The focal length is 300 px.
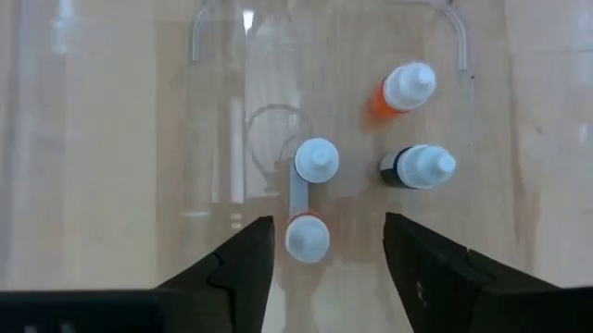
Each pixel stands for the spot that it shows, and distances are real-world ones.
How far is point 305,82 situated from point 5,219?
0.515 feet

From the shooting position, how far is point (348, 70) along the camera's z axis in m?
0.142

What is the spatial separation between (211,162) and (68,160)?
0.069m

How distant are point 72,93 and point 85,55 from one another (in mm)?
20

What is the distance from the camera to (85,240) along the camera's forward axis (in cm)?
14.1

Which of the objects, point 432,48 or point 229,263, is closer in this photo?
point 229,263

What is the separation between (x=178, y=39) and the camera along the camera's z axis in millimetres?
143

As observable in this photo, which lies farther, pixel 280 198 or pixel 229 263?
pixel 280 198

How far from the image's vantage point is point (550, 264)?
0.140 meters

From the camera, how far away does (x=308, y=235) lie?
105 millimetres

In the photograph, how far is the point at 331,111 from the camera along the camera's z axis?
142 millimetres

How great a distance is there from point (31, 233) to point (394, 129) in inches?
7.07

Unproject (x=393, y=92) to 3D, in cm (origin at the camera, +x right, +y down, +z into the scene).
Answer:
(3.5, -2.9, 11.1)

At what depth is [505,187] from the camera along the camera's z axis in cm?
14.1

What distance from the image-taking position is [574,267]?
0.140m

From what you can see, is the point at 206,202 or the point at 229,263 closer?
the point at 229,263

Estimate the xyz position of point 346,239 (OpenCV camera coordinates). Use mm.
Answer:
(22, 33, 140)
